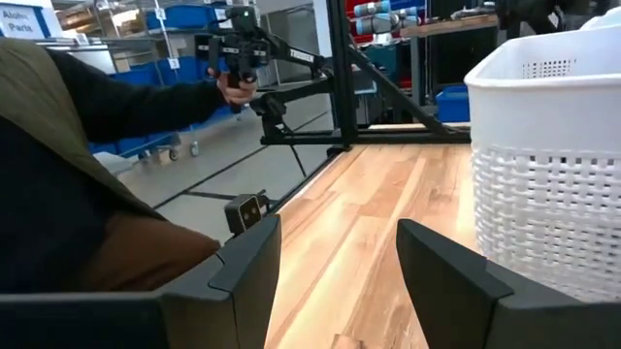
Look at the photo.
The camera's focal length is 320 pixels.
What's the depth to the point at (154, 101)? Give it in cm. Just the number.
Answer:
63.6
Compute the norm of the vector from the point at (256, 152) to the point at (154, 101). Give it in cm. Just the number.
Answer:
289.4
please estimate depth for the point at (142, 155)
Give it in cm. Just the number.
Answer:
361.9
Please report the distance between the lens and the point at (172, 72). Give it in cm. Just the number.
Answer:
356.2
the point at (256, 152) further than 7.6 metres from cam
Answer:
no
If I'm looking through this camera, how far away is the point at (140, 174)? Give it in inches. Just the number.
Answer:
135.2
